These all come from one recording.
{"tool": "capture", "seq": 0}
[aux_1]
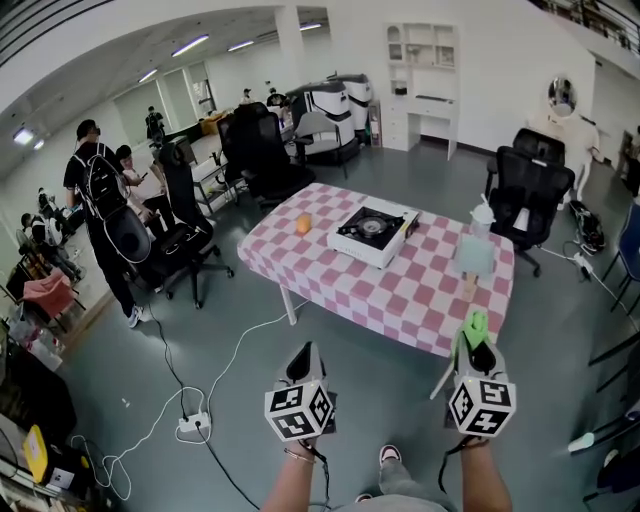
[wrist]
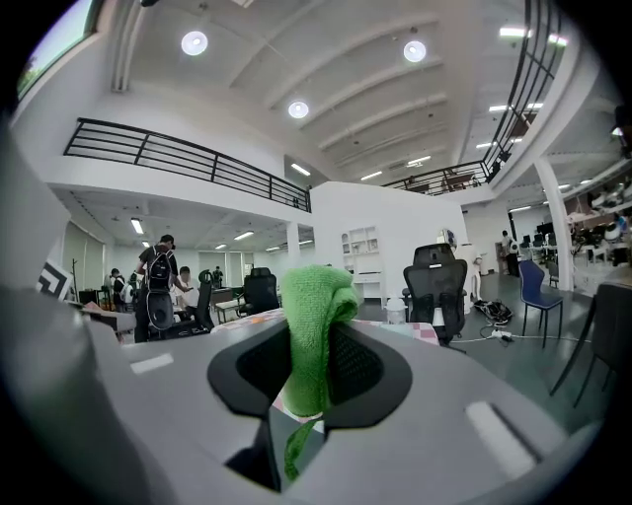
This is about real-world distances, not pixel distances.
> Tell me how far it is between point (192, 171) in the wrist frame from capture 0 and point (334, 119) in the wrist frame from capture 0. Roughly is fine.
About 17 ft.
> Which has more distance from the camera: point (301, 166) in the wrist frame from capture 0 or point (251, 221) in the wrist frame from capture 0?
Point (301, 166) in the wrist frame from capture 0.
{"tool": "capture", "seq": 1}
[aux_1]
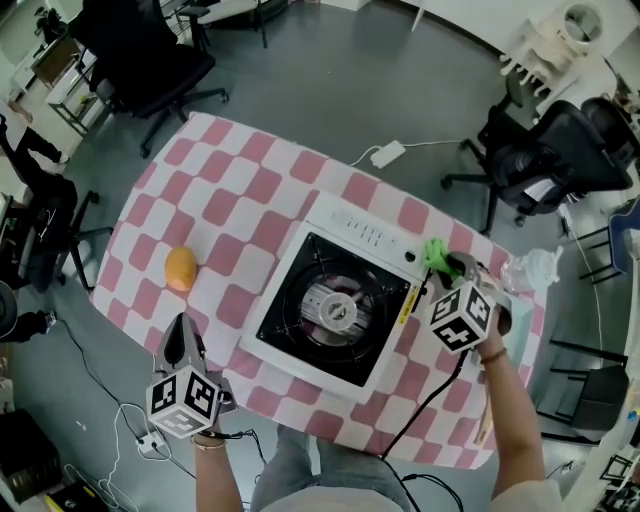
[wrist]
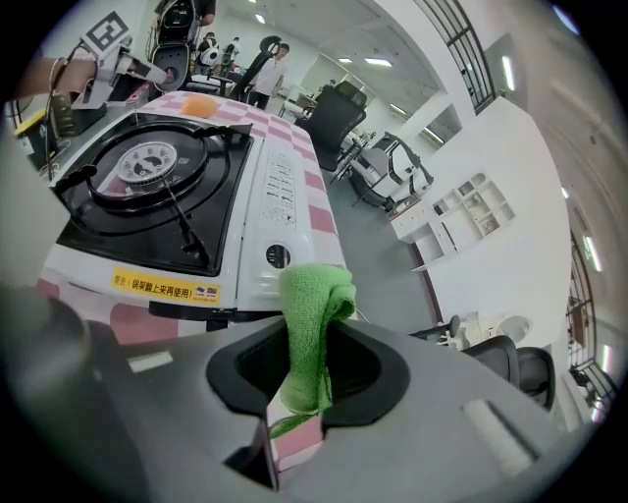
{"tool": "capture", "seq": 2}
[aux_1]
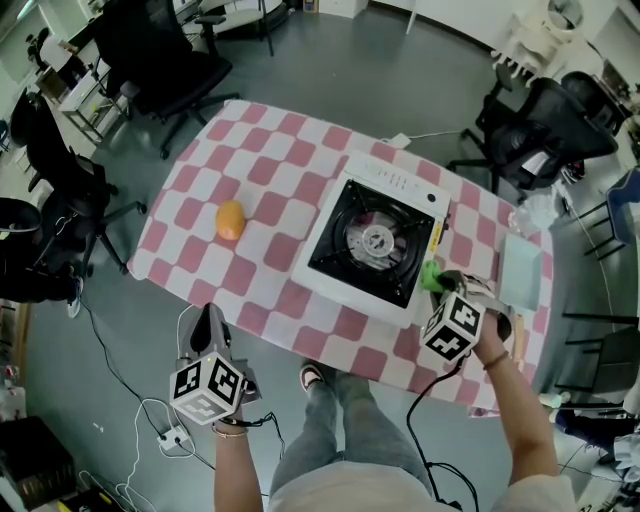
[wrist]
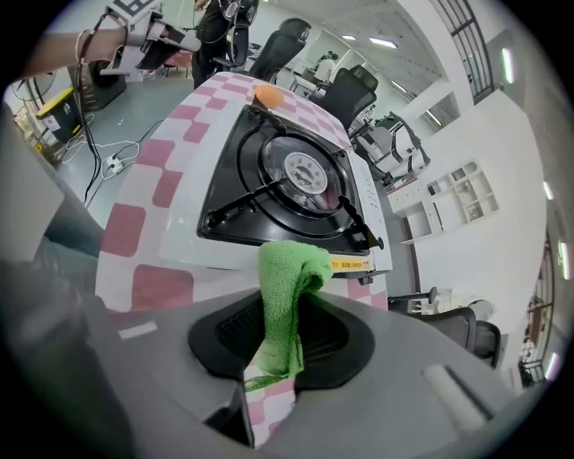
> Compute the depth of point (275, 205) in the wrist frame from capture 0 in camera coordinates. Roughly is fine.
About 12 ft.
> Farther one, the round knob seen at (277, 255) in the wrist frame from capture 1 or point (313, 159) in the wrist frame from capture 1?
Point (313, 159) in the wrist frame from capture 1.
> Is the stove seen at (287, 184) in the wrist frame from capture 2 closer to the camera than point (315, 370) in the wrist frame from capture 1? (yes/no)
No.
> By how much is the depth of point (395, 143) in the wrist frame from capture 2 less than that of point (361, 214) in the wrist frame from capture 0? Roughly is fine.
7 ft.
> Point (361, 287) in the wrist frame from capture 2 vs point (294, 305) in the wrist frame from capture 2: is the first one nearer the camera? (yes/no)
No.
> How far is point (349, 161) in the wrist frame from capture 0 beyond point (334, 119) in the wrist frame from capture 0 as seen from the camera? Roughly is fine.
About 7 ft.
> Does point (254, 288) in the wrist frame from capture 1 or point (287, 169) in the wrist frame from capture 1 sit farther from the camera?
Point (287, 169) in the wrist frame from capture 1.
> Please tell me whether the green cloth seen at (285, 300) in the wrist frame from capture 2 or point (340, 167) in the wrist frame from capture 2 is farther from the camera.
Point (340, 167) in the wrist frame from capture 2.
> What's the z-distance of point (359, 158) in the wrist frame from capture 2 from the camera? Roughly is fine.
About 1 ft.
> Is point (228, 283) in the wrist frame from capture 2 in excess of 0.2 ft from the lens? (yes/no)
Yes.
